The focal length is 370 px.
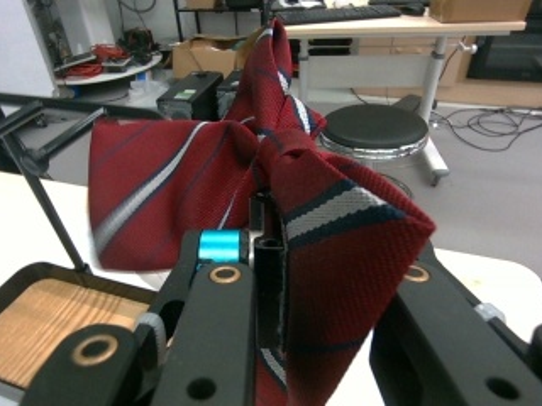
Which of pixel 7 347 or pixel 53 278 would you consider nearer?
pixel 7 347

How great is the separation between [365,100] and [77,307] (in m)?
2.20

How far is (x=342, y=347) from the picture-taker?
6.9 centimetres

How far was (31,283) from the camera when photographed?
0.32 metres

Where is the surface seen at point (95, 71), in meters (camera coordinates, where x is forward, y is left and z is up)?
(2.601, 1.266, 0.948)

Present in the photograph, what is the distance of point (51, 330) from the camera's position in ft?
0.95

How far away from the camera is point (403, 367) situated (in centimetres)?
6.5

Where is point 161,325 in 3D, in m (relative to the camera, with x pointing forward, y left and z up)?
(0.066, 0.020, -0.022)

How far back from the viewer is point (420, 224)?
56mm

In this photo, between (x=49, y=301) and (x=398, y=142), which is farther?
(x=398, y=142)

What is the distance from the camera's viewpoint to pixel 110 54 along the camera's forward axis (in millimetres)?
2640

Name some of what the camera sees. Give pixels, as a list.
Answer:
- striped bow tie (237, 181)

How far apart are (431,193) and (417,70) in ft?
1.90

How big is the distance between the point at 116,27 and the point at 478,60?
8.819ft

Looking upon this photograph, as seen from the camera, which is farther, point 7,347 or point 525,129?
point 525,129

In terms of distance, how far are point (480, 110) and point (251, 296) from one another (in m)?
2.50

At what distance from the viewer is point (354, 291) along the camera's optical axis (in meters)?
0.06

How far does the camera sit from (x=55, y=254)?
37.1 centimetres
